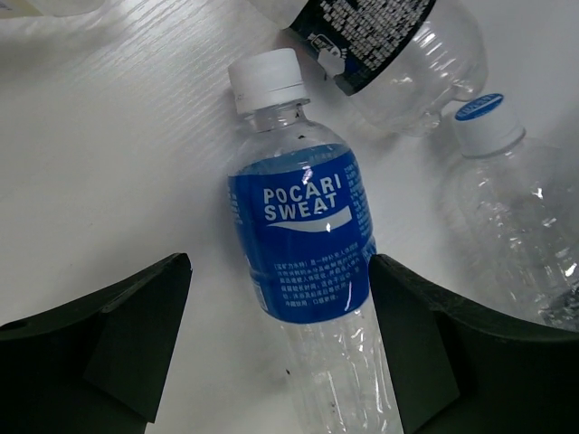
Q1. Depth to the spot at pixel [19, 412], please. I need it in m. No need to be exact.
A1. Depth: 0.06m.

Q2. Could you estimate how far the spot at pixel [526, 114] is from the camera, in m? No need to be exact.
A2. About 0.23m from the camera.

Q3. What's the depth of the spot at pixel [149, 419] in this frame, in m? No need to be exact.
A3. The depth is 0.11m.

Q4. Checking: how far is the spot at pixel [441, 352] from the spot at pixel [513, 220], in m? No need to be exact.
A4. Somewhere around 0.22m.

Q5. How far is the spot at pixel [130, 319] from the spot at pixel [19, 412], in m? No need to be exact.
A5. Roughly 0.04m in a straight line.

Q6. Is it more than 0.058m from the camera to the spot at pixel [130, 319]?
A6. Yes.

